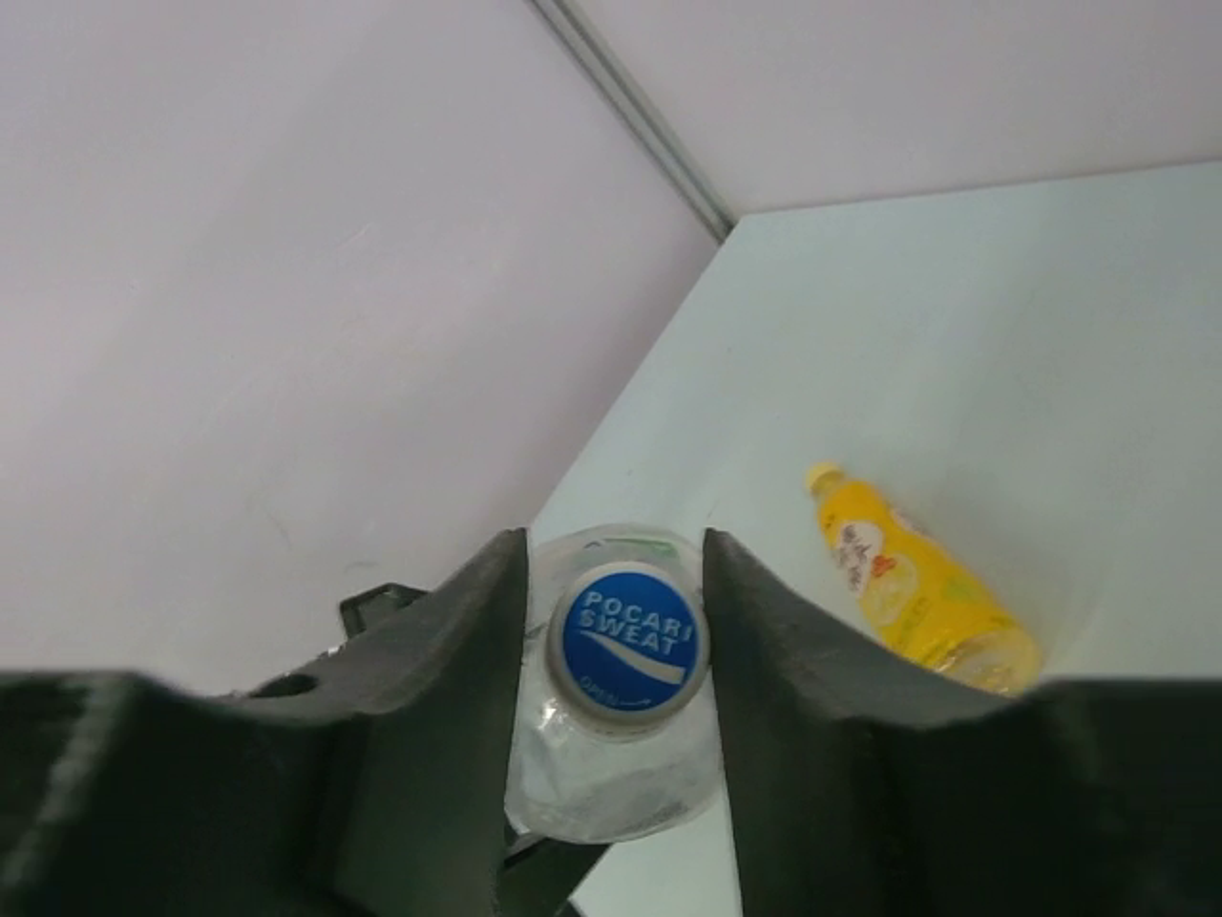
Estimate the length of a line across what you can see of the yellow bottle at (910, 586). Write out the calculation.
Real size ≈ 6.3 cm
Opposite edges: (874, 628), (944, 550)
Size in pixels = √((944 - 874)² + (628 - 550)²) = 105 px
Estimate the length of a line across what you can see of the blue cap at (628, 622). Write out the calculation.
Real size ≈ 2.8 cm
Opposite edges: (628, 562), (628, 725)
Size in pixels = 725 - 562 = 163 px
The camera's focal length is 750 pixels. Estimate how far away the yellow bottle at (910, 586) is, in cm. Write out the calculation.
Distance = focal length × real size / size in pixels = 750 × 6.3 / 105 = 45.0 cm
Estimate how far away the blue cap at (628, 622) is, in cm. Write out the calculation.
Distance = focal length × real size / size in pixels = 750 × 2.8 / 163 = 12.9 cm
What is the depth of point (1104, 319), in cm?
52.5
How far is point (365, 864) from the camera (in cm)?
6.2
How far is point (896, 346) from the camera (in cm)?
64.6
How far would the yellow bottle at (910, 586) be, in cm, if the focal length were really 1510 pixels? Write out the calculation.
Distance = focal length × real size / size in pixels = 1510 × 6.3 / 105 = 90.6 cm
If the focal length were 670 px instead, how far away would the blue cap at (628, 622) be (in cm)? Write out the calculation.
Distance = focal length × real size / size in pixels = 670 × 2.8 / 163 = 11.5 cm
